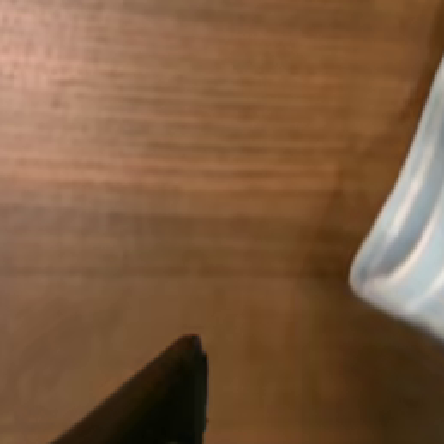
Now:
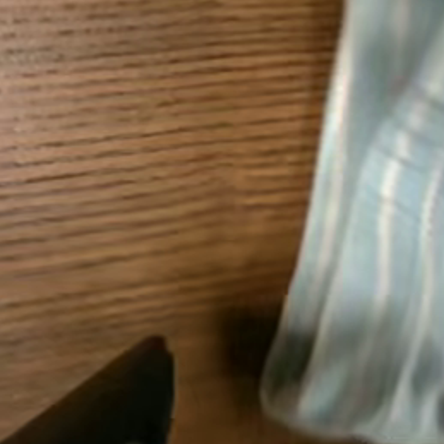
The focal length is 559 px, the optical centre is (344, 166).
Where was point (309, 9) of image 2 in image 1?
[436, 4]
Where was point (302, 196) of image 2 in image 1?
[407, 136]
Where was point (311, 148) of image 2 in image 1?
[420, 103]
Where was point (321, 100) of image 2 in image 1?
[434, 71]
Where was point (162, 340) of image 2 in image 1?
on the gripper
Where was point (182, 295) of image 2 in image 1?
[309, 195]
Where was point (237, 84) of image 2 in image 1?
[376, 49]
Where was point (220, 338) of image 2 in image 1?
[329, 233]
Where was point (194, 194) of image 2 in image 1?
[332, 122]
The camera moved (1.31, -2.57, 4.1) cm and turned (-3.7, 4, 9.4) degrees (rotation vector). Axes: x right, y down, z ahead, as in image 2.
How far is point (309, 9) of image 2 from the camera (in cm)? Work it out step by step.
In image 1: (436, 4)
Lens distortion: small
Corrected for the turn = (436, 4) rotated by (3.7, -4, -9.4) degrees = (367, -44)
Disparity in x = 367 - 309 = 58 px
Pixels from centre = 367 - 344 = 23 px
Depth = (focal length * move right - pixels from centre * move ahead) / disparity = (559 * 1.31 - 23 * 4.1) / 58 = (732.29 - 94.3) / 58 = 637.99 / 58 = 11.0 cm
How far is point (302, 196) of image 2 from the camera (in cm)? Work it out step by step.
In image 1: (407, 136)
Lens distortion: small
Corrected for the turn = (407, 136) rotated by (3.7, -4, -9.4) degrees = (359, 93)
Disparity in y = 93 - 196 = -103 px
Pixels from centre = 93 - 166 = -73 px
Depth = (focal length * move down - pixels from centre * move ahead) / disparity = (559 * (-2.57) - (-73) * 4.1) / (-103) = (-1436.63 - (-299.3)) / (-103) = -1137.33 / (-103) = 11.0 cm
